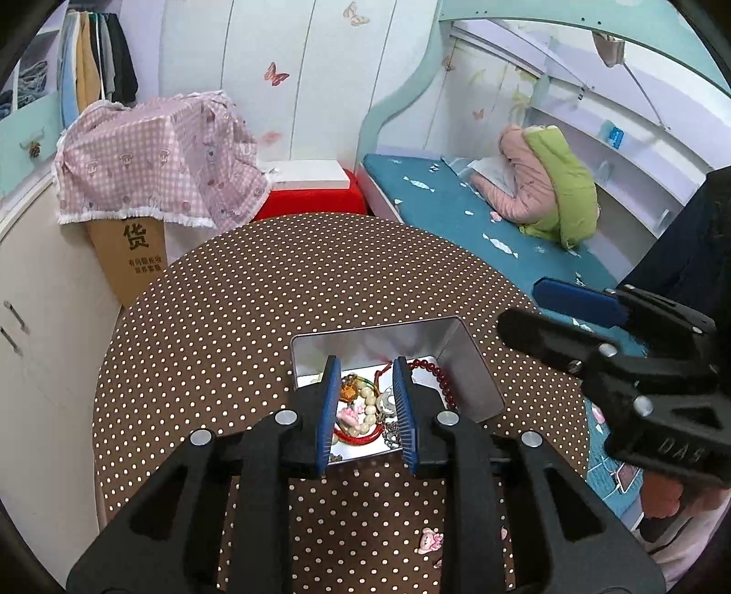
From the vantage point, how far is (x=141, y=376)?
0.651ft

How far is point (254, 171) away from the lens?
1105 millimetres

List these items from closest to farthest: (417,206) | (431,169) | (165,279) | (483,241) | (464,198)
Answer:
(165,279), (483,241), (417,206), (464,198), (431,169)

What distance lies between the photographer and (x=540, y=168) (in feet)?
3.340

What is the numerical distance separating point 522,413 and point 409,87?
157.0 centimetres

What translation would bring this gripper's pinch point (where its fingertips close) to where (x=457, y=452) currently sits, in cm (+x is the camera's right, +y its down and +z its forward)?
(2.5, 0.7, -6.7)

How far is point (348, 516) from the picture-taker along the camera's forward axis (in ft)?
0.532

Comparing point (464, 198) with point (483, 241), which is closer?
point (483, 241)

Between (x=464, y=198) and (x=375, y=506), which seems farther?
(x=464, y=198)

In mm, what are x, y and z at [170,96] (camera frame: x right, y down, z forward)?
(-951, -969, 851)

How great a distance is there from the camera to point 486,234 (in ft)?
3.522

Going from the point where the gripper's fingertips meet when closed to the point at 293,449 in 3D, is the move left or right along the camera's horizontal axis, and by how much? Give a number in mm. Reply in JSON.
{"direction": "left", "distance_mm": 20}

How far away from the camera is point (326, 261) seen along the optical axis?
14.04 inches

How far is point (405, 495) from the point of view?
0.180 metres

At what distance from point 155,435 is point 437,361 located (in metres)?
0.277

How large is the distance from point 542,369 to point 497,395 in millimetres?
156

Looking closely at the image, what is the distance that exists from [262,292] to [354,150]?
139.9cm

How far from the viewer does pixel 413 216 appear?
105.6 centimetres

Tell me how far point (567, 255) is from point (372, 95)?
129.9cm

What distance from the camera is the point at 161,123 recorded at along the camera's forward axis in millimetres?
494

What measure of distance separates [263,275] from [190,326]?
10.8 cm

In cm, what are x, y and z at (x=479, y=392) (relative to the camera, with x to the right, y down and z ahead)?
(9.3, 8.0, 20.7)

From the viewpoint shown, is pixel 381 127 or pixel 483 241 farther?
pixel 381 127

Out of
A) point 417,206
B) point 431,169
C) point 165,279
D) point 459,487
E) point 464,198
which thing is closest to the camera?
point 459,487

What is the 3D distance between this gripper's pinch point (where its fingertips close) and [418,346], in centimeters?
13.1

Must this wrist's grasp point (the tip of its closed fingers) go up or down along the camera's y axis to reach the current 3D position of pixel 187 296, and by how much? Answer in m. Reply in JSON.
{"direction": "up", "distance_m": 0.033}

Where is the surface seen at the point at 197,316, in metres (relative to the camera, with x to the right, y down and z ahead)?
(-0.180, 0.023, 0.262)
